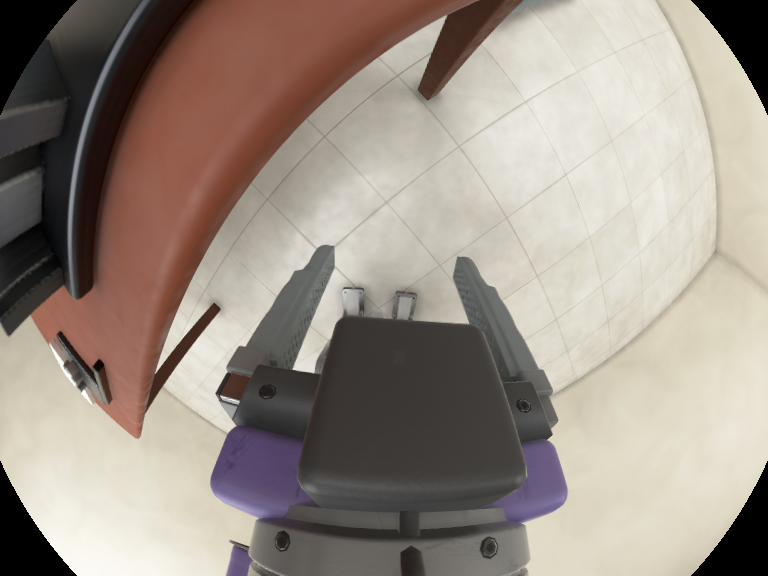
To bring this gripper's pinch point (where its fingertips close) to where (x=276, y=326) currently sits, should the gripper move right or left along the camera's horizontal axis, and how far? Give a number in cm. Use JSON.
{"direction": "left", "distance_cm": 4.9}

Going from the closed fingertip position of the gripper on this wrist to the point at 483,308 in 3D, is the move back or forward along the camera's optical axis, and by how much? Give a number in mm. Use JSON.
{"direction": "back", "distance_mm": 55}

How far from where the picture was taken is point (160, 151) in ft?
0.234

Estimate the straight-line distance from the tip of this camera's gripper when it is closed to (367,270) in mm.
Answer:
768

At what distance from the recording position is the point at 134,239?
9.4 cm

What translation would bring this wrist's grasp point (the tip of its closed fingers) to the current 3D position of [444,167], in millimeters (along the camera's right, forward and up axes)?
(185, 561, 365)

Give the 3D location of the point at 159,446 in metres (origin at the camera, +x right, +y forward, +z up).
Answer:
(-1.947, 1.265, -1.375)

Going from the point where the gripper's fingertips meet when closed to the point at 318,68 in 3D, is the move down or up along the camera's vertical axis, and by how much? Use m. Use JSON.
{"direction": "up", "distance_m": 0.060}

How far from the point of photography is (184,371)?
1.414 metres

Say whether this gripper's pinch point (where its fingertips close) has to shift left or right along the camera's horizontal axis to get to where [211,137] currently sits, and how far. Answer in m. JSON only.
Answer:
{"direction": "left", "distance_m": 0.076}

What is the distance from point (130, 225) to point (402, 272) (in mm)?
867

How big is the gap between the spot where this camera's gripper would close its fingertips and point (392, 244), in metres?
0.720

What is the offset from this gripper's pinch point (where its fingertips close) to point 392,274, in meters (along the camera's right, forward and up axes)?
(0.024, 0.768, 0.032)

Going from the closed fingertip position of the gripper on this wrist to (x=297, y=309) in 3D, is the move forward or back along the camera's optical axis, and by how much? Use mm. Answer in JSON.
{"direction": "back", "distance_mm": 65}

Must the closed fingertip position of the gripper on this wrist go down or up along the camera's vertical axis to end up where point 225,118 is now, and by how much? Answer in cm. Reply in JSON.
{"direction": "up", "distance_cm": 4.7}

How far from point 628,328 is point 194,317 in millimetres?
2566

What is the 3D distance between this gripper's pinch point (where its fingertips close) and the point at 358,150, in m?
0.690

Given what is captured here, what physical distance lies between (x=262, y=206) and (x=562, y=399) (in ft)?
6.432

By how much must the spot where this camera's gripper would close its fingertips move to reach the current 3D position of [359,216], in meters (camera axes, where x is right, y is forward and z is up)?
(-0.090, 0.660, 0.223)

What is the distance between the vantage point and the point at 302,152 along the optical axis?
716 millimetres
